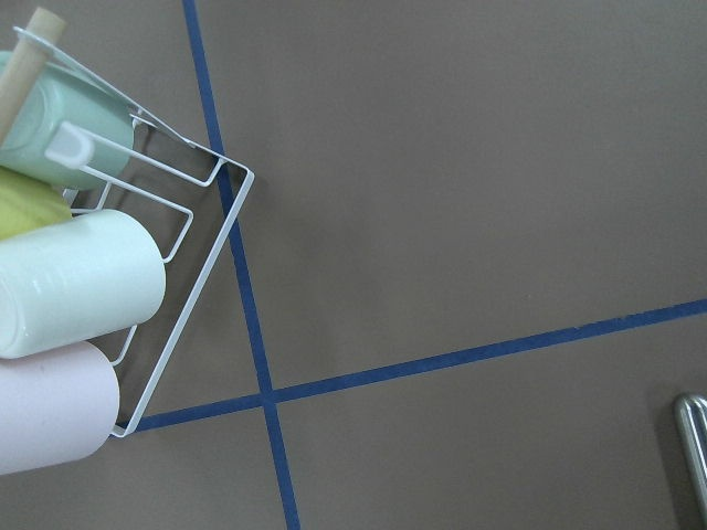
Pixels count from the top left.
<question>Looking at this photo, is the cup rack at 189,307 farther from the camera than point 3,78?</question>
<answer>yes</answer>
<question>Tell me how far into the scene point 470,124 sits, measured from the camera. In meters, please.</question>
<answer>0.395 m</answer>
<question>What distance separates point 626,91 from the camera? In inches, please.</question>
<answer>15.2 in</answer>
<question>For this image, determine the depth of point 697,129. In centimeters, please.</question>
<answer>37.7 cm</answer>
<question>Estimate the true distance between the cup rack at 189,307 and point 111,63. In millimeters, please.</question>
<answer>218 mm</answer>
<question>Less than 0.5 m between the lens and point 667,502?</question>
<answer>yes</answer>
